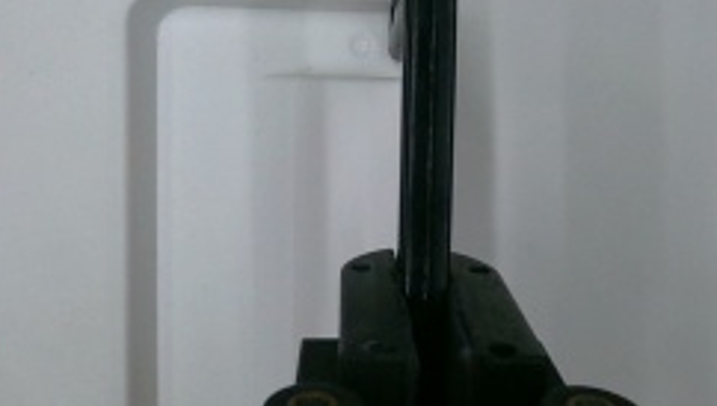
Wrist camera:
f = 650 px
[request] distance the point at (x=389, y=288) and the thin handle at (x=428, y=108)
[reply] roughly 2.8 centimetres
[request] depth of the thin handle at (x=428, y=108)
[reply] roughly 9.1 centimetres
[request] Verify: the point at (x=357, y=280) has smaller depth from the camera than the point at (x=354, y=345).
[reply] nope
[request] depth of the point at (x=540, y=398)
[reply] roughly 7.4 centimetres
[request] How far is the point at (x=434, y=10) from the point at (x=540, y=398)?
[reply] roughly 5.3 centimetres
